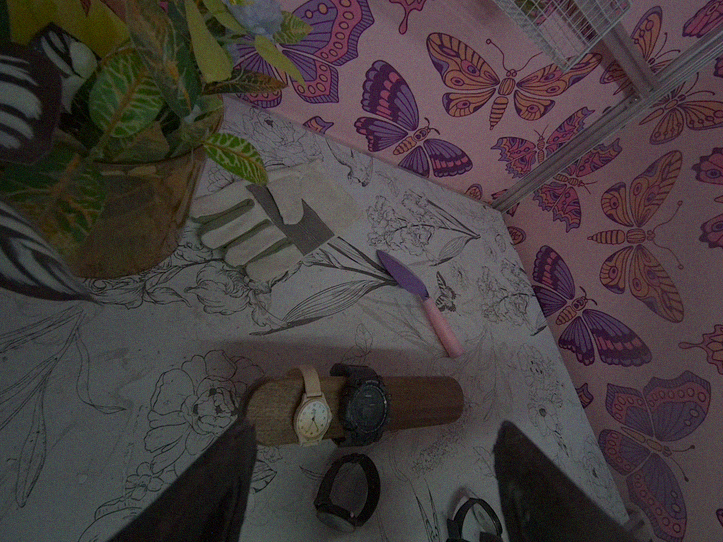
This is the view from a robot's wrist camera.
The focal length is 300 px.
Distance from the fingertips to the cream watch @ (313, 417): eighteen centimetres.
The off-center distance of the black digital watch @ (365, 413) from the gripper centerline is one centimetre to the left.
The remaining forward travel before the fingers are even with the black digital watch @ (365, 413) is thirteen centimetres.
